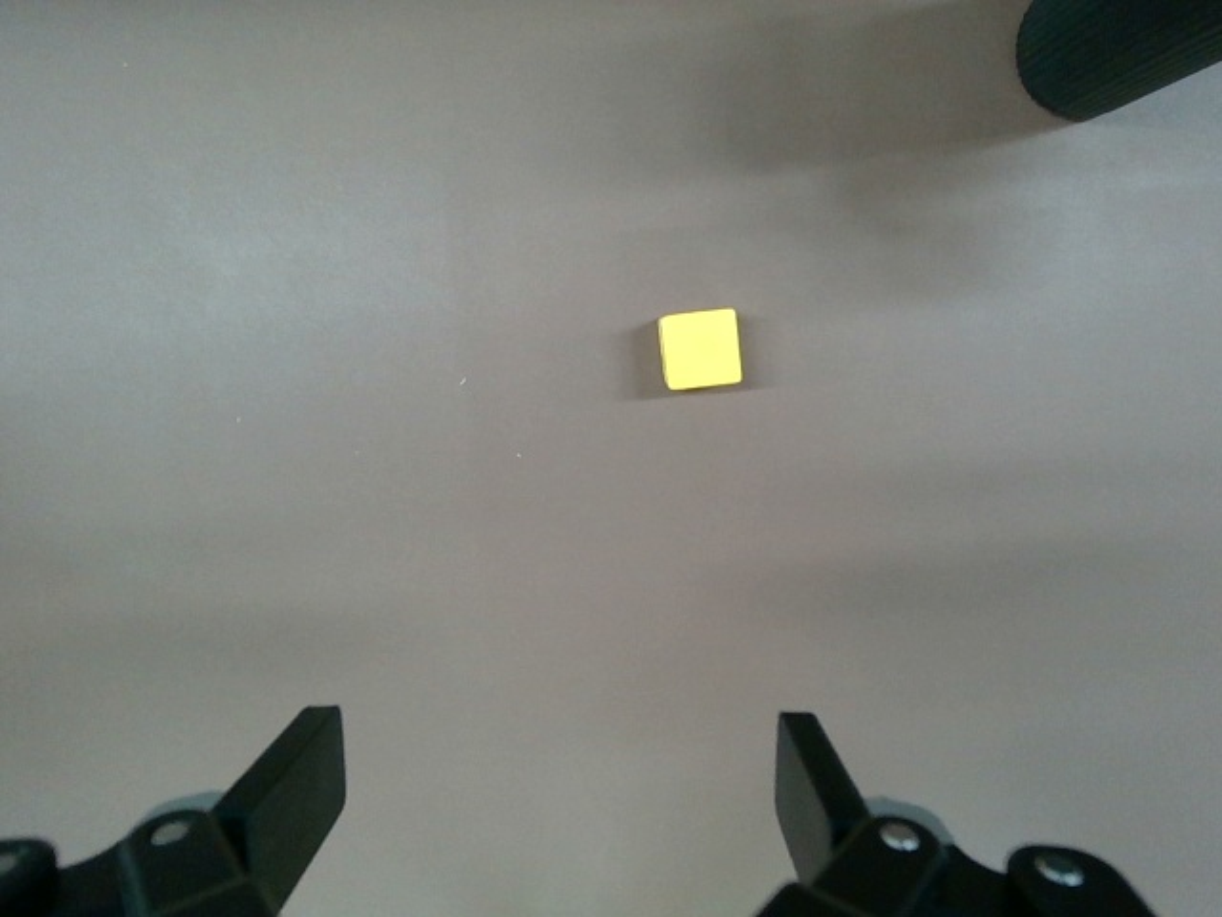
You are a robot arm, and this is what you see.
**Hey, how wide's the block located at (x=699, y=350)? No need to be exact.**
Approximately 0.05 metres

